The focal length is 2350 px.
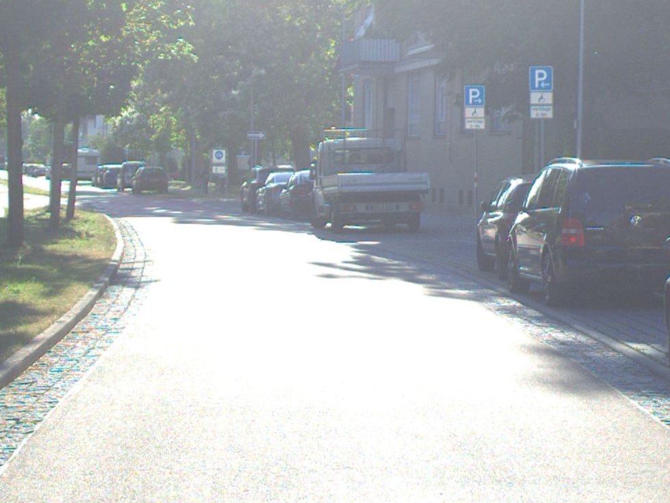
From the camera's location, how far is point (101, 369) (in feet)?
58.5

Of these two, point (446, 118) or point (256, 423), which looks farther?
point (446, 118)

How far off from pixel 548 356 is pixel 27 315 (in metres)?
5.39

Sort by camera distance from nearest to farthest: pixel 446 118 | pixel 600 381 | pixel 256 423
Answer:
pixel 256 423, pixel 600 381, pixel 446 118

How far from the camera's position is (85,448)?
42.6ft

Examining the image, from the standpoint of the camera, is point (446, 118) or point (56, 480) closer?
point (56, 480)

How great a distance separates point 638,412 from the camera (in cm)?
1546

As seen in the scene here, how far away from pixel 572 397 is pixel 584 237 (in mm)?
9305

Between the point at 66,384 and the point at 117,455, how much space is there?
393cm

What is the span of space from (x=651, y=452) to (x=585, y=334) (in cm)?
917

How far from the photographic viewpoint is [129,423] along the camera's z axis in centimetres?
1412

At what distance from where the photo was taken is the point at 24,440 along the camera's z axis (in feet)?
44.4

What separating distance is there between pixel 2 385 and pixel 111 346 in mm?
4127

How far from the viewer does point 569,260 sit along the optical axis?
2618 centimetres

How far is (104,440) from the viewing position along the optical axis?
43.9 feet

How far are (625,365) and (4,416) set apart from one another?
6.31 metres

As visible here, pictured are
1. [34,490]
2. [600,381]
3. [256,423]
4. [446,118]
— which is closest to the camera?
[34,490]

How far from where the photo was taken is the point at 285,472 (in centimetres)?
1197

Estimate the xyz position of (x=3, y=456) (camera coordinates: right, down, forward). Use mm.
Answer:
(-1794, 1103, 12830)

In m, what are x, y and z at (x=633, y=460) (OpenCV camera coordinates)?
(1.64, 1.14, 12.94)

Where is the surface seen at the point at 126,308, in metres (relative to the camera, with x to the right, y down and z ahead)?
(-2.18, 0.59, 24.74)

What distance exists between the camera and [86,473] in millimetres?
12032

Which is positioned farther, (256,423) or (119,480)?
(256,423)
